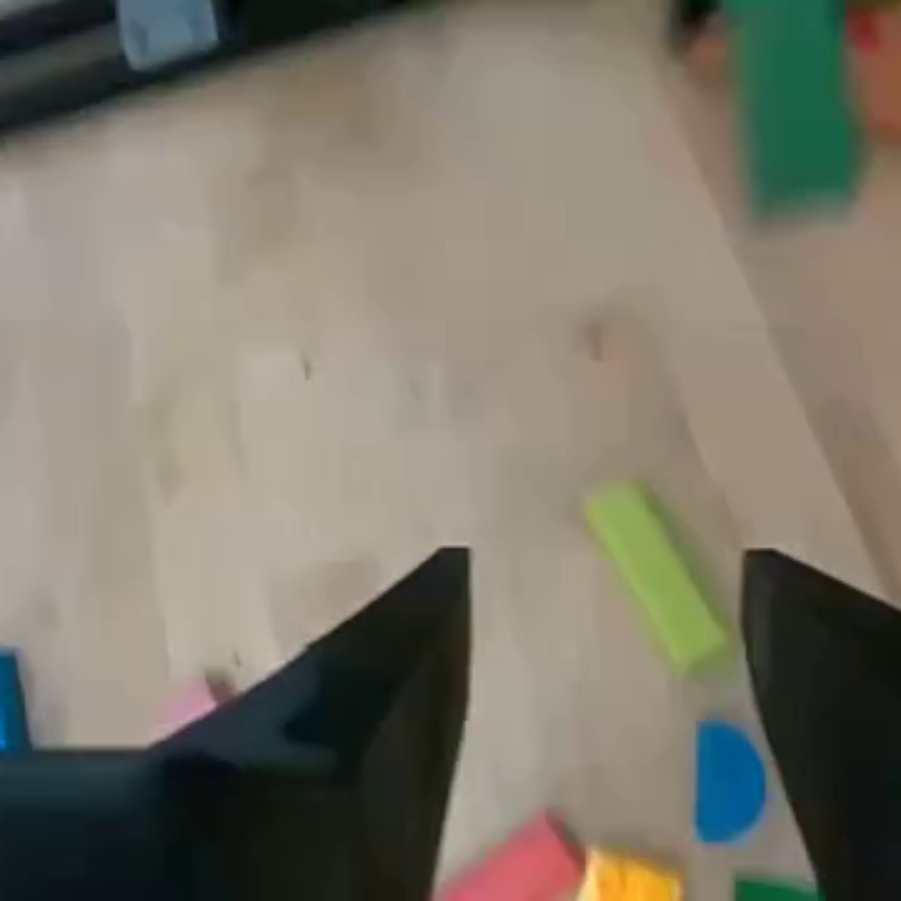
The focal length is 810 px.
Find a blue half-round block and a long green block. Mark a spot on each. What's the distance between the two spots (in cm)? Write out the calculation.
Blue half-round block: at (729, 804), depth ≈ 29.1 cm
Long green block: at (802, 128), depth ≈ 11.5 cm
Gap across the image ≈ 17.5 cm
Depth gap = 29.1 - 11.5 = 17.6 cm
Distance = √(gap across the image² + depth gap²) = √(17.5² + 17.6²) = 24.8 cm
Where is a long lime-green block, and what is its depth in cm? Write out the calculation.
Location: (621, 516)
Opposite edges: (606, 489), (707, 657)
Apparent size = √((707 - 606)² + (657 - 489)²) = 196 px
True size ≈ 7.4 cm
Distance from the camera = focal length · true size / apparent size = 810 · 7.4 / 196 = 30.6 cm
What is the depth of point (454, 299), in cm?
37.5
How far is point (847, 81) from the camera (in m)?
0.114
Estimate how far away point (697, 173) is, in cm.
38.3
